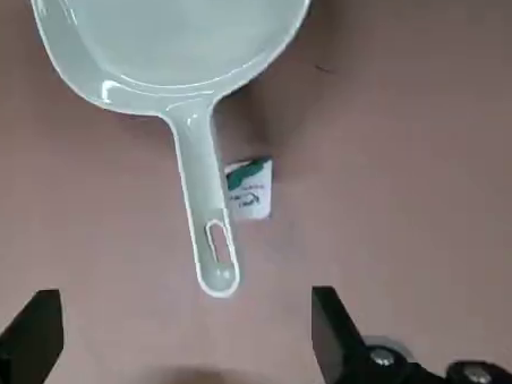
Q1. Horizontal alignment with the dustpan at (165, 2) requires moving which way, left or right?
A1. left

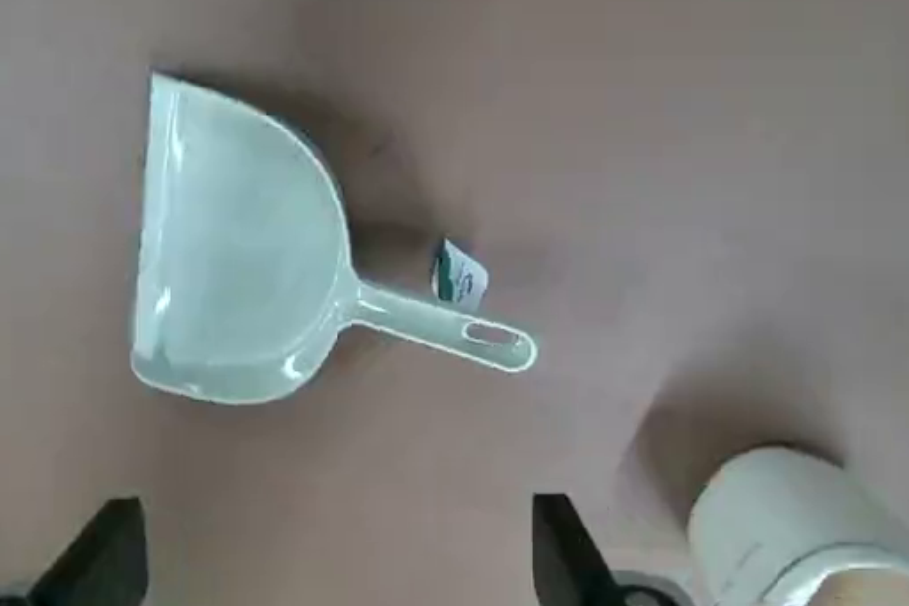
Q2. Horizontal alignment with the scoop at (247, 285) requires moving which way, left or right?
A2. left

